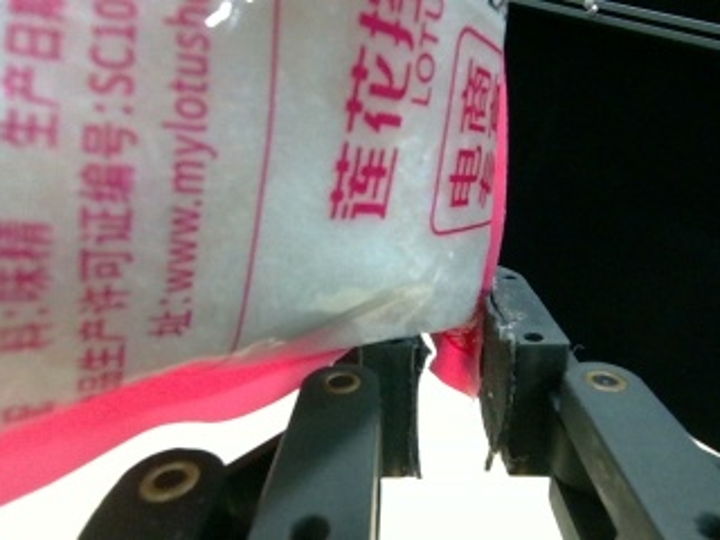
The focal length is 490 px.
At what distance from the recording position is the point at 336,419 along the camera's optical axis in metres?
0.064

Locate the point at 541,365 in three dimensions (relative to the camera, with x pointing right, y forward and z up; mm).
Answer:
(28, 74, -15)

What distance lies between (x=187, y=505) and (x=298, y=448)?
13mm

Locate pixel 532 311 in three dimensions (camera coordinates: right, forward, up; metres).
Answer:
(0.030, 0.084, -0.007)

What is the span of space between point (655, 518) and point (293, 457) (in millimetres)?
40

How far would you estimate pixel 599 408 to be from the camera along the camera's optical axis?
6.5cm

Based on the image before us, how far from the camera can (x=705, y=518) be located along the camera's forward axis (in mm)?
47

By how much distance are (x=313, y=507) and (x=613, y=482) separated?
0.036m

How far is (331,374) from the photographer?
0.073 m

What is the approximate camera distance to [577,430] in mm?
67

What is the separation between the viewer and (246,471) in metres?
0.065

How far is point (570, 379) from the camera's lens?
7.1cm

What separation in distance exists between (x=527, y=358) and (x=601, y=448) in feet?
0.057

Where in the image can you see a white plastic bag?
(208,178)

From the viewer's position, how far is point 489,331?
85mm
